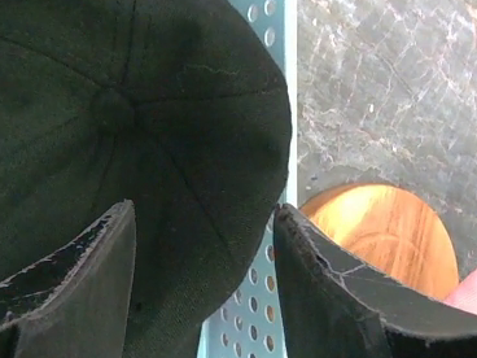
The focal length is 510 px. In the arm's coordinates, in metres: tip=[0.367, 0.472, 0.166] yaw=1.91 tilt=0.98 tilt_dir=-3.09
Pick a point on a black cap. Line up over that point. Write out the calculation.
Black cap: pixel (7, 78)
Where the gripper would land: (190, 218)
Error right in the picture ≈ -0.054 m
Error up in the picture ≈ 0.041 m
Picture right, in the arm's axes = (cos(yaw), sin(yaw)) = (cos(1.91), sin(1.91)) = (-0.333, 0.943)
Picture up, in the arm's axes = (-sin(yaw), cos(yaw)) = (-0.943, -0.333)
Move = error right × picture right + error up × picture up = -0.054 × (-0.333, 0.943) + 0.041 × (-0.943, -0.333) = (-0.021, -0.065) m
New position = tip + move = (0.367, 0.472) + (-0.021, -0.065) = (0.346, 0.407) m
Length of the move = √((-0.021)² + (-0.065)²) = 0.068 m
Lined up already (within 0.02 m)? 0.068 ≥ 0.02, so no
